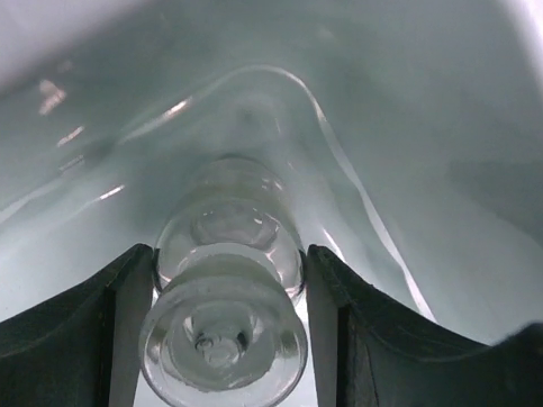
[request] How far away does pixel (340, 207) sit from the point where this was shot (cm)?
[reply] around 19.5 centimeters
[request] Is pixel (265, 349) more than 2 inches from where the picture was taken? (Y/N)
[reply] Y
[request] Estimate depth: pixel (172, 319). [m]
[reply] around 0.114 meters
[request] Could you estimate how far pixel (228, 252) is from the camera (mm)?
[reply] around 135 millimeters
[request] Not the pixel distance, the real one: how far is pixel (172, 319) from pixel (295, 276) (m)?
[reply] around 0.046 meters
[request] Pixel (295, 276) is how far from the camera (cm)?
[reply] around 14.7 centimeters
